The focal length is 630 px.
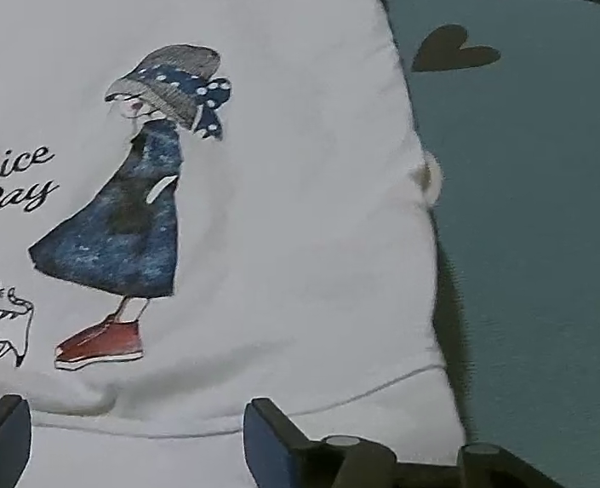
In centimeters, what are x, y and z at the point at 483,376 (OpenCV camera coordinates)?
(6.1, 4.1, 19.6)

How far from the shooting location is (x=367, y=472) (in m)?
0.092

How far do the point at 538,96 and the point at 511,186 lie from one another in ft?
0.180

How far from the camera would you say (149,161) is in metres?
0.277

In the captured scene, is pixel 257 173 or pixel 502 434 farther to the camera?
pixel 257 173

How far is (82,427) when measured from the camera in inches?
8.09

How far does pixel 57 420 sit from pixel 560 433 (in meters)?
0.172

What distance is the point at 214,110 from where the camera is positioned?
290 mm

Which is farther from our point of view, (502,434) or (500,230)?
(500,230)

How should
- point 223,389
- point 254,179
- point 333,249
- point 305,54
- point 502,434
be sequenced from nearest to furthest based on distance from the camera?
point 502,434 < point 223,389 < point 333,249 < point 254,179 < point 305,54

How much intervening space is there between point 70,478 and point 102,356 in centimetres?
4.8

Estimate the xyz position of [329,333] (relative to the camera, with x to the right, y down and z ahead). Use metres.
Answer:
(0.010, 0.030, 0.213)

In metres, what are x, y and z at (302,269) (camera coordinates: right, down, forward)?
(0.001, 0.009, 0.230)

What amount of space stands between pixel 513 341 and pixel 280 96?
15.3 centimetres

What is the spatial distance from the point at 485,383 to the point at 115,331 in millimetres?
134

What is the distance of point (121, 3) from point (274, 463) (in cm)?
33.8

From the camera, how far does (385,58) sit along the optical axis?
11.27 inches

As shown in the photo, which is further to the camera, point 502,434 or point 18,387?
point 18,387

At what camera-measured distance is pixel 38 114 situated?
0.316m

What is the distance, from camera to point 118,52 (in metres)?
0.336

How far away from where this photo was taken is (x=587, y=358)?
7.59 inches

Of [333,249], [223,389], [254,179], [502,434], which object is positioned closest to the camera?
[502,434]

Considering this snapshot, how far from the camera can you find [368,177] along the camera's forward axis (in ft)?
0.821
